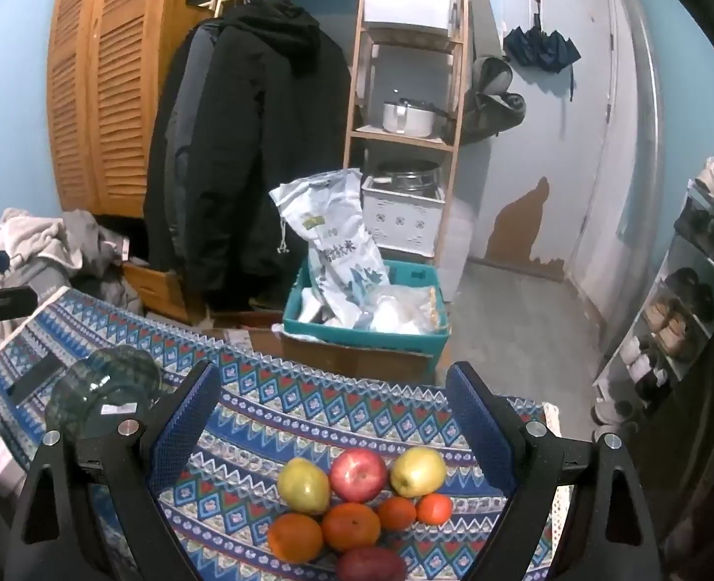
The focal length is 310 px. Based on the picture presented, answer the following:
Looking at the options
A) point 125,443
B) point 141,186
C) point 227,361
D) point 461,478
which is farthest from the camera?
point 141,186

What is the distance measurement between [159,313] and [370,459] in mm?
1050

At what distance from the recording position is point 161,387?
404mm

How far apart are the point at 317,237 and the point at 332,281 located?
0.362 feet

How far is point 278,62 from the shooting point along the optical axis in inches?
21.92

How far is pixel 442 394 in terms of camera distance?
0.45 m

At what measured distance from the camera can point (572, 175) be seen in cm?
126.8

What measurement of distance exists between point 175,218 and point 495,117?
0.87m

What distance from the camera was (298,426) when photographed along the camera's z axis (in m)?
0.40

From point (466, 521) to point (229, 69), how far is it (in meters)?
0.91

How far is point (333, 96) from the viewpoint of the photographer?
0.74 metres

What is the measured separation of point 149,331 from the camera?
0.49 meters

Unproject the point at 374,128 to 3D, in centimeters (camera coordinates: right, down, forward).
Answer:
(5.7, -45.9, 78.8)

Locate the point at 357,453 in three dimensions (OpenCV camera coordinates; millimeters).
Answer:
(4, 193, 329)

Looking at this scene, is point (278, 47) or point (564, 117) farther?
point (564, 117)

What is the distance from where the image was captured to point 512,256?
160.7cm

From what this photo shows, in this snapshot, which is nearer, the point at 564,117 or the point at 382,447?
the point at 382,447

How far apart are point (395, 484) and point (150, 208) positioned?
32.73 inches

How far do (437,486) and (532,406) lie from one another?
0.23m

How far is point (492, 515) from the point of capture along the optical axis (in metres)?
0.30

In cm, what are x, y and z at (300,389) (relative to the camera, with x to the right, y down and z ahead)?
(-8.4, 15.1, 44.4)

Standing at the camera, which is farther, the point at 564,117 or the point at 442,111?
the point at 564,117

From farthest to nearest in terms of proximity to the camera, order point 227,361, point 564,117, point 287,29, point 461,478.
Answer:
point 564,117, point 287,29, point 227,361, point 461,478
